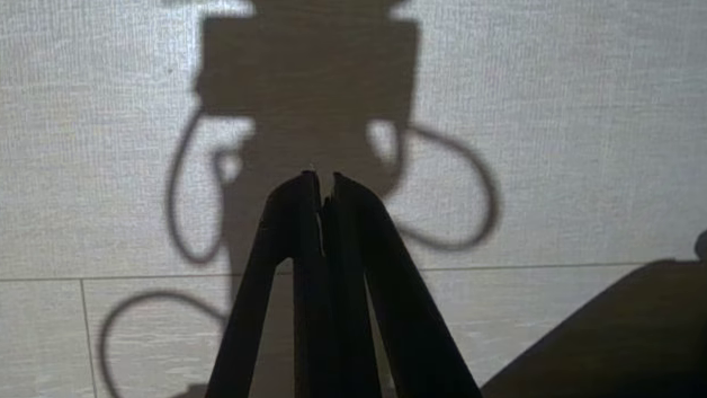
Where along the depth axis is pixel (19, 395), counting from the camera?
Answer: ~48.8 cm
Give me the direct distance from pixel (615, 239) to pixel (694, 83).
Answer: ~10.5 cm
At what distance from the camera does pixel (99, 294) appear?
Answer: ~47.2 cm
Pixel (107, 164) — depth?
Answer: ~45.0 cm
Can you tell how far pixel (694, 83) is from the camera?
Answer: ~47.7 cm
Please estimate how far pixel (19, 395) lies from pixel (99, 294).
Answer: ~10.0 cm
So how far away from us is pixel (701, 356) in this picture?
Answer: ~52.8 cm
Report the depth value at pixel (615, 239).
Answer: ~49.9 cm
